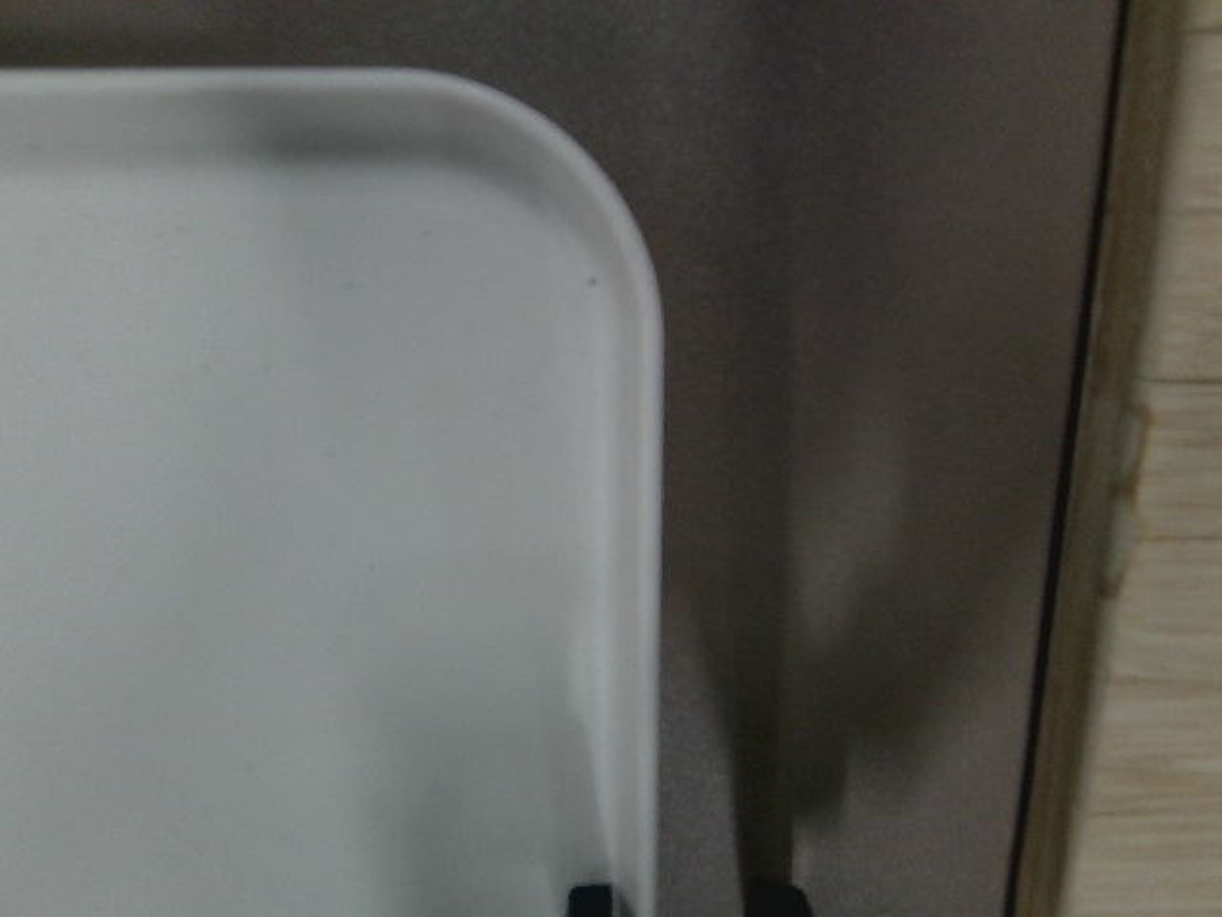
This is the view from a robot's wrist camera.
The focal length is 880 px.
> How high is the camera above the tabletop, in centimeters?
It's 13 cm up.
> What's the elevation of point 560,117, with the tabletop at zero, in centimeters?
Its height is 0 cm.
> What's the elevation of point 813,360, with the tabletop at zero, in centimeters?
It's 0 cm up.
